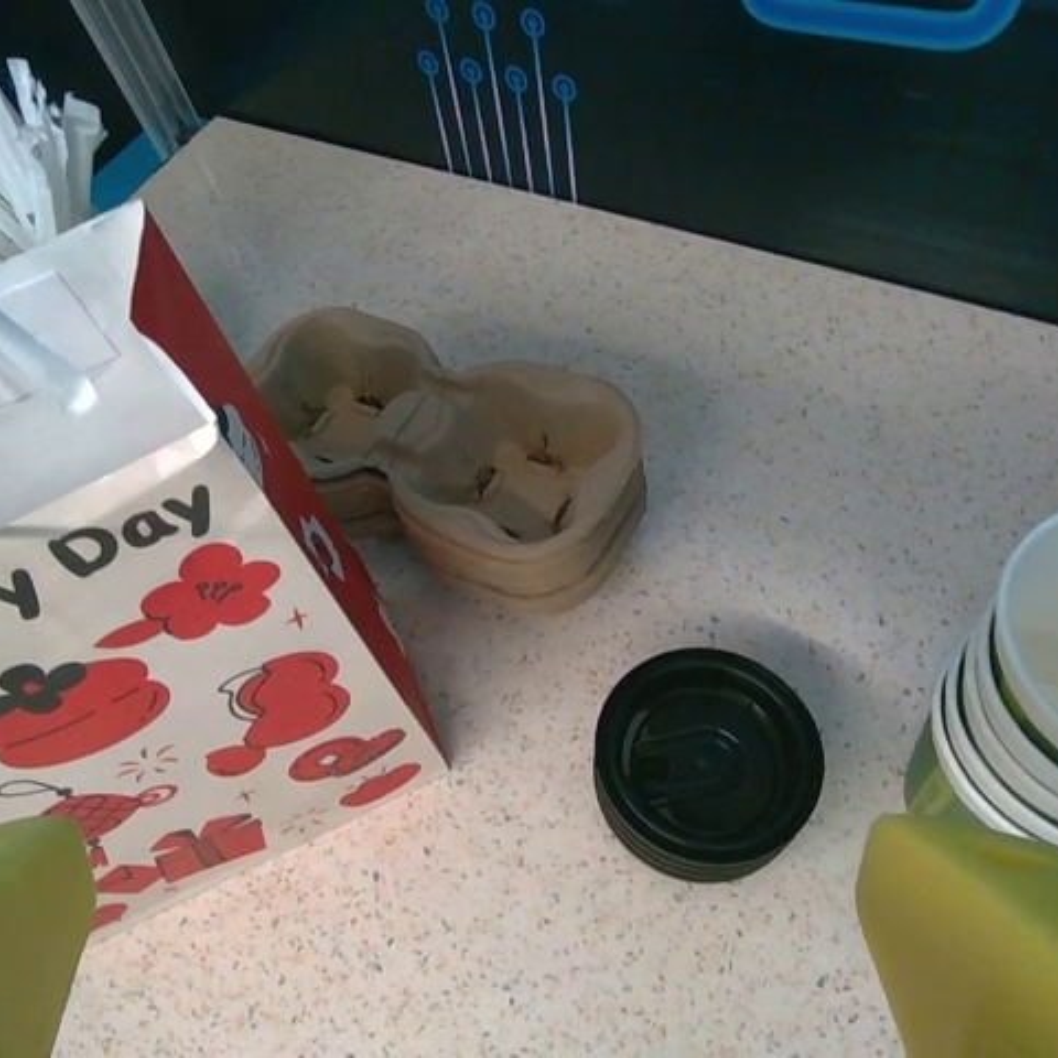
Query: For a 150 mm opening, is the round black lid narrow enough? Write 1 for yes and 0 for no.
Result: 1
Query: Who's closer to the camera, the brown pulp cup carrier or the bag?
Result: The bag is closest.
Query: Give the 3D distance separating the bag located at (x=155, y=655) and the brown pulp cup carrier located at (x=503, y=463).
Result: 225 mm
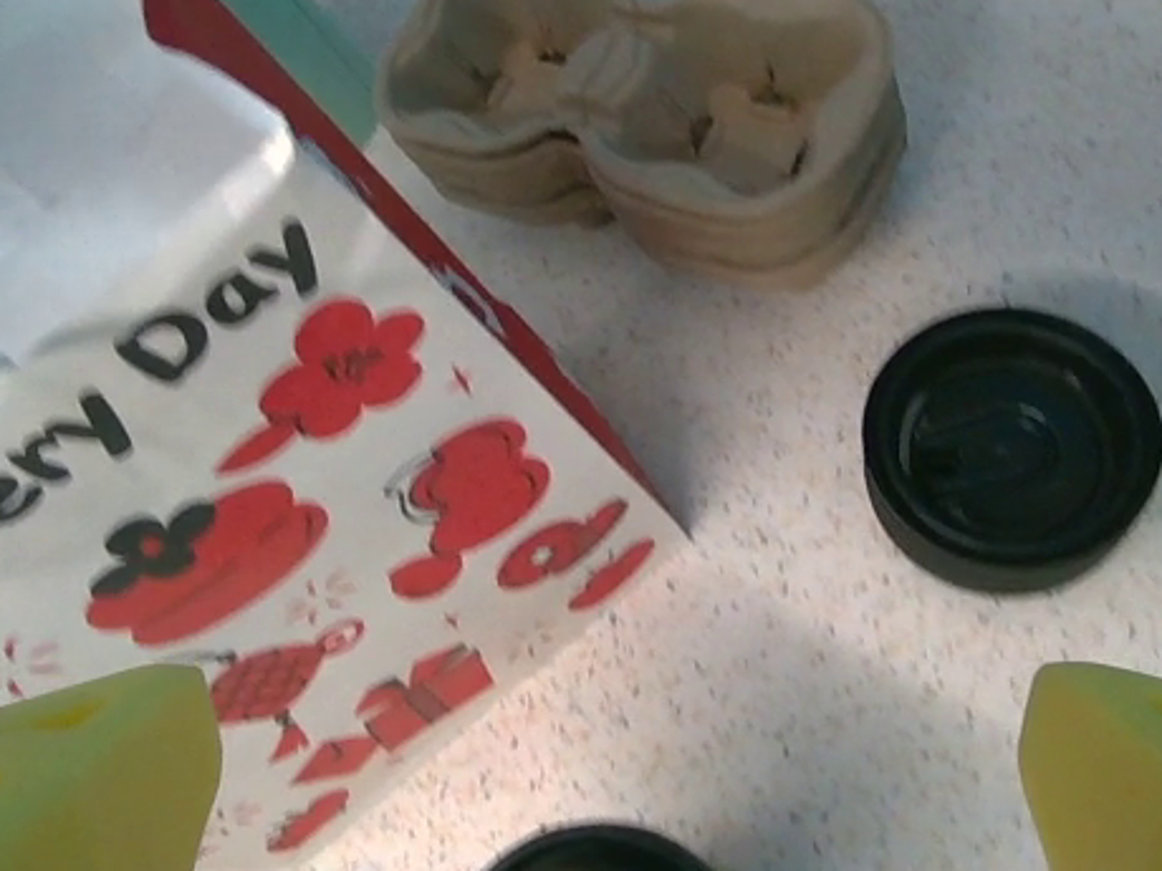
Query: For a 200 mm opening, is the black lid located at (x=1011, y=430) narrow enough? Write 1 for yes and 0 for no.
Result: 1
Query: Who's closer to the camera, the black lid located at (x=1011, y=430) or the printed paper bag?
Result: The printed paper bag is closest.
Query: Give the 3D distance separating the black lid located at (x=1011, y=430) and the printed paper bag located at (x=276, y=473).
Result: 235 mm
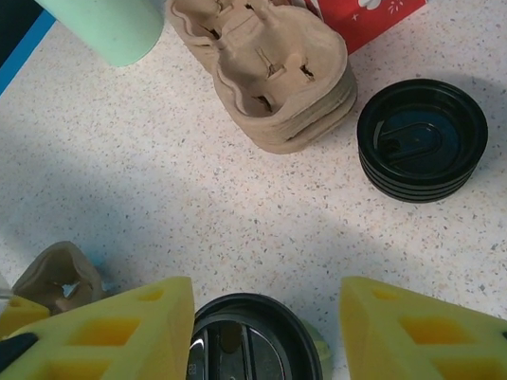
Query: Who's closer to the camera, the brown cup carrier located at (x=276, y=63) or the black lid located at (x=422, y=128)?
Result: The black lid is closest.
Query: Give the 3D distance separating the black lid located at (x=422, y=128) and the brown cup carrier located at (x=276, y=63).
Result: 137 mm
